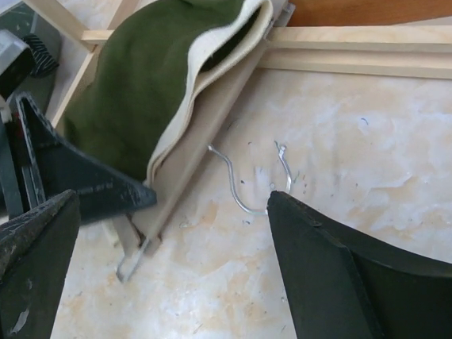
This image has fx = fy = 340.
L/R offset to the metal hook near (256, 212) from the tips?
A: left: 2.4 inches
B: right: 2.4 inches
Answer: B: right: 2.4 inches
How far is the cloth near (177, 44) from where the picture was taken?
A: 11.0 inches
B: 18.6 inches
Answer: A: 11.0 inches
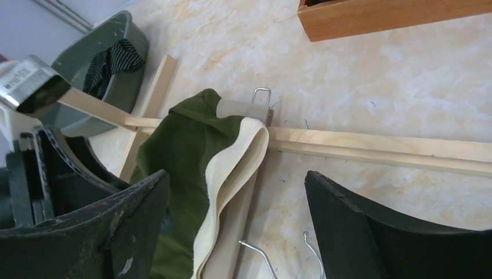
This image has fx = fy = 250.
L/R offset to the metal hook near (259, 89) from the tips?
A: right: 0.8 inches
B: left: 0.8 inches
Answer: A: right: 0.8 inches
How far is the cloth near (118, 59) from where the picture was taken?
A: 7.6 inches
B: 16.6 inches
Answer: B: 16.6 inches
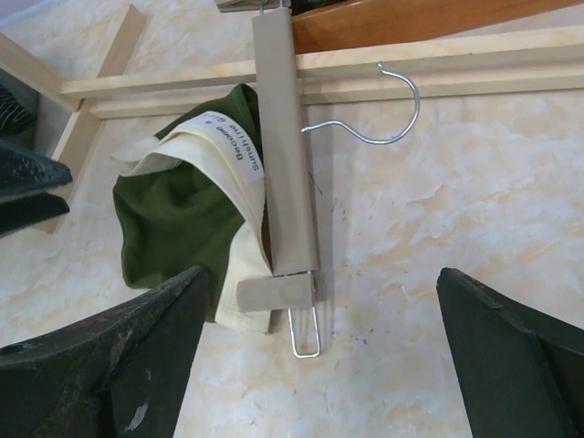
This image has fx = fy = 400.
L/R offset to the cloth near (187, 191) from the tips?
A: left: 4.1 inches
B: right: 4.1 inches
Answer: A: left: 4.1 inches
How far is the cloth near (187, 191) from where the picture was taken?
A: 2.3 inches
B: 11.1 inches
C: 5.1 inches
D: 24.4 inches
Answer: B: 11.1 inches
